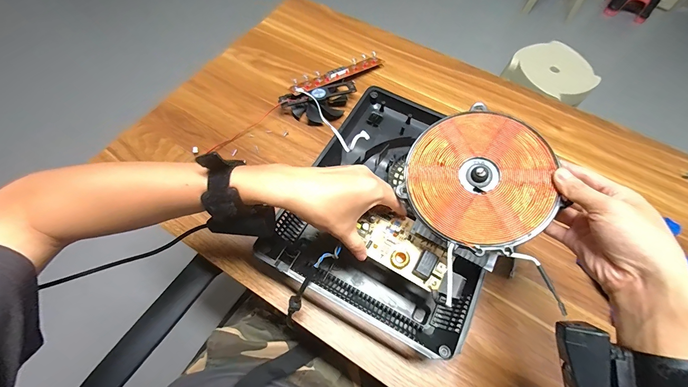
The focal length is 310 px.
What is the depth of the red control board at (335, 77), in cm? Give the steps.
Edge pixels: (290, 90), (381, 59)
Physical span ≈ 18.9 cm
Span in the image = √((381 − 290)² + (90 − 59)²) = 96 px
Distance = focal length × physical span ÷ span in the image = 310 × 18.9 ÷ 96 = 61.0 cm
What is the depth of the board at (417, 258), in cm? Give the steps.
Edge pixels: (358, 221), (465, 282)
Physical span ≈ 14.6 cm
Span in the image = √((465 − 358)² + (282 − 221)²) = 123 px
Distance = focal length × physical span ÷ span in the image = 310 × 14.6 ÷ 123 = 36.8 cm
